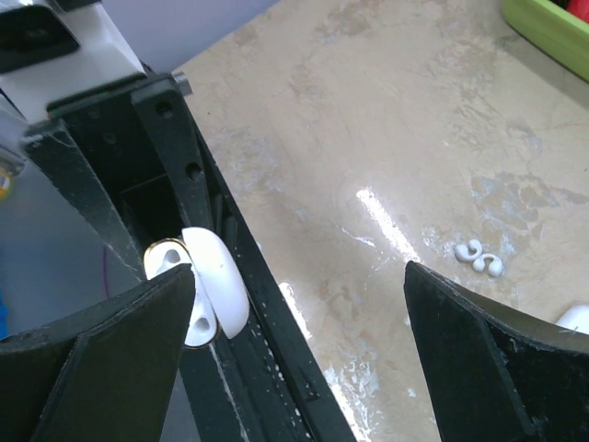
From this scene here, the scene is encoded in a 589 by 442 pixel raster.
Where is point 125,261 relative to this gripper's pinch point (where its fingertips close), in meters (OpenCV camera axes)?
(-0.085, -0.001, 0.026)

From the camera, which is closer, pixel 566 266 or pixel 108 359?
pixel 108 359

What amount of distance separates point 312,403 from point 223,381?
105 millimetres

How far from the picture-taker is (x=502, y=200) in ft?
1.321

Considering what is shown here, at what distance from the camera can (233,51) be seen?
0.636 m

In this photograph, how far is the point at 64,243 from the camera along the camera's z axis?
0.563 metres

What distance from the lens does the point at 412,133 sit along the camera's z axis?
468mm

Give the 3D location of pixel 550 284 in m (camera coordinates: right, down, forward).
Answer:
(0.248, 0.058, 0.357)

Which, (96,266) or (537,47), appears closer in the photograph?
(537,47)

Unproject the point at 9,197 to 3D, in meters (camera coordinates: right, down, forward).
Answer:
(-0.526, -0.052, 0.644)

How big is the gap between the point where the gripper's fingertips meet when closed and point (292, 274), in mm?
295

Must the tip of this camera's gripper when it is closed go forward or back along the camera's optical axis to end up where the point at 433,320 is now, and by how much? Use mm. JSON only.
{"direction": "back", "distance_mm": 35}

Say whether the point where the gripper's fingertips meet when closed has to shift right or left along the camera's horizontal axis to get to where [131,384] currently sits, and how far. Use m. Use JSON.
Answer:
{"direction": "left", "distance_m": 0.043}

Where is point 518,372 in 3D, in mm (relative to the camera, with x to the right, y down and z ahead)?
(42, 28, 70)

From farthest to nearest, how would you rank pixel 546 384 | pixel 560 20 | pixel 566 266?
pixel 560 20
pixel 566 266
pixel 546 384

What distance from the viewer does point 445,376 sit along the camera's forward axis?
0.345 feet

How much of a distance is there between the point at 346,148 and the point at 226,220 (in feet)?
0.976

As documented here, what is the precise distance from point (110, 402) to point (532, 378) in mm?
90

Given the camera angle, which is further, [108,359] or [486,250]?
[486,250]

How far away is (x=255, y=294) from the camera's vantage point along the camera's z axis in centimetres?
44.5

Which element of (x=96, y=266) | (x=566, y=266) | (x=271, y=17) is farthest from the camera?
(x=271, y=17)

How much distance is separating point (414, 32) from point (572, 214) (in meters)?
0.338

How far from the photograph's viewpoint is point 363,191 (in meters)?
0.456

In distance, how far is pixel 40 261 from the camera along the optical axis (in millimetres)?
563

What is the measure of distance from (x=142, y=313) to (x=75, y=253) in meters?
0.542

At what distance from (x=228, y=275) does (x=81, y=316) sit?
0.076 m

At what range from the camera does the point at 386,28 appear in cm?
55.3
